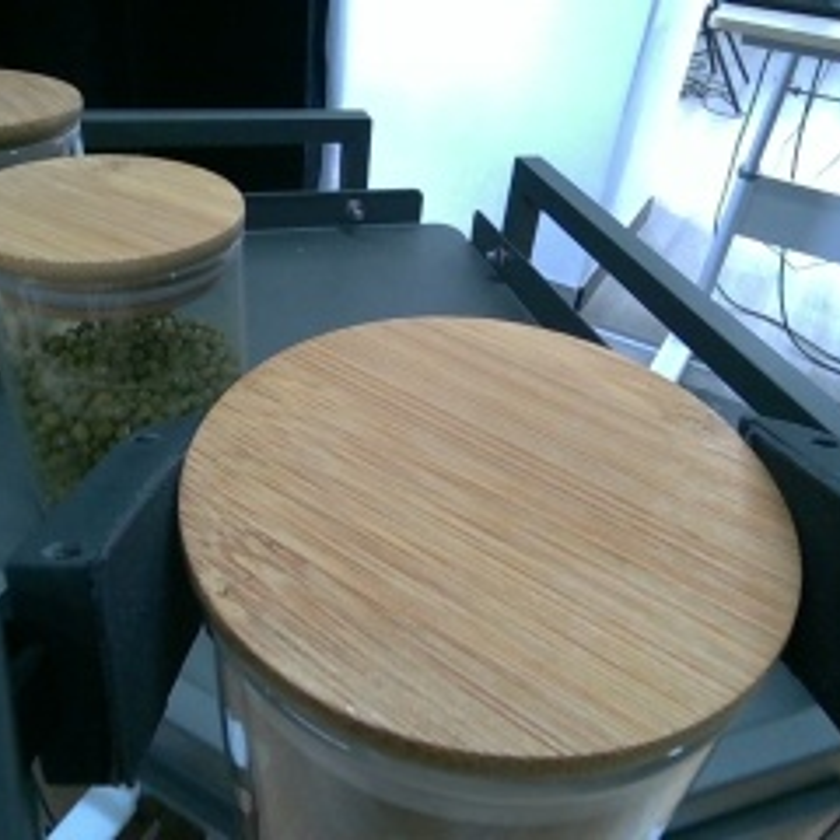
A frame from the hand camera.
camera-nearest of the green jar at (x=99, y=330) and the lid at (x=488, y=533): the lid
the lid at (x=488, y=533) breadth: 6.1 cm
